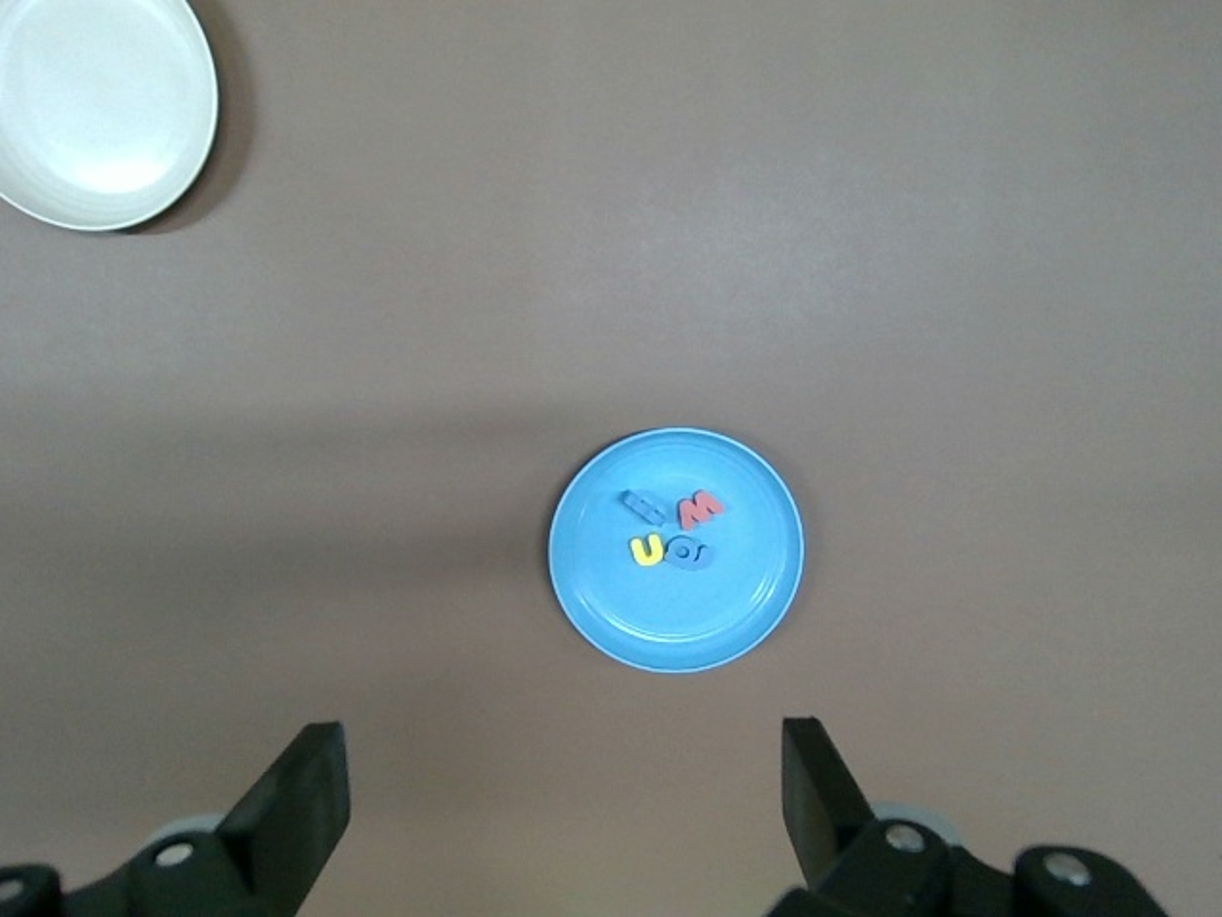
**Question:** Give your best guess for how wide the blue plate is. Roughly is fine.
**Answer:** My estimate is 20 centimetres.

